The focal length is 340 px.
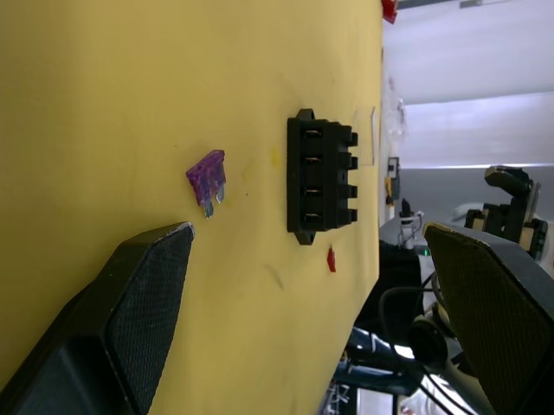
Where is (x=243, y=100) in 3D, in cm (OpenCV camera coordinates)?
(-1.4, -4.3, 13.6)

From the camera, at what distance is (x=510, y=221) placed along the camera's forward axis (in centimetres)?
30.8

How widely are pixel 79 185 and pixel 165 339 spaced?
0.040 m

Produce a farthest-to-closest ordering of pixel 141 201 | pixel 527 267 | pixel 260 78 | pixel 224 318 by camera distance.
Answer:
pixel 260 78, pixel 224 318, pixel 141 201, pixel 527 267

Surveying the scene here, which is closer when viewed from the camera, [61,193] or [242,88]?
[61,193]

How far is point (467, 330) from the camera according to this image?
7.9 centimetres

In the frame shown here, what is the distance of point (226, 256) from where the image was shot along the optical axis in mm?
122

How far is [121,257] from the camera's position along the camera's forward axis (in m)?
0.070

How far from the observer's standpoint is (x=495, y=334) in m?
0.069

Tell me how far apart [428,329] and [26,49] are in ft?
1.575

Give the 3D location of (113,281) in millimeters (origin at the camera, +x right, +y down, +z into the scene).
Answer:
(-31, 14, 64)

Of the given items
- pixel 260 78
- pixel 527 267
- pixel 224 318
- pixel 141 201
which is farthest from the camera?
pixel 260 78

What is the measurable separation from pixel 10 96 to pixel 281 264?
135 mm

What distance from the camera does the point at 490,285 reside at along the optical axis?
0.070 m

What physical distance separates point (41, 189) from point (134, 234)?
0.025 meters

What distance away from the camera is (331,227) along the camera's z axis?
18.5 cm

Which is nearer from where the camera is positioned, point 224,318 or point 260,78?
point 224,318

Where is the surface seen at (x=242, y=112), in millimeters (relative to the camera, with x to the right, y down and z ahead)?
(-15, -38, 135)

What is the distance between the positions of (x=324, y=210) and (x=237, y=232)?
0.217 feet

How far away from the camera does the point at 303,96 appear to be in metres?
0.206

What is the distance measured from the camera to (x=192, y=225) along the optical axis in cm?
10.2

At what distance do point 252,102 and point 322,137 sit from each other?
0.171ft

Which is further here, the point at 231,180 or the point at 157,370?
the point at 231,180
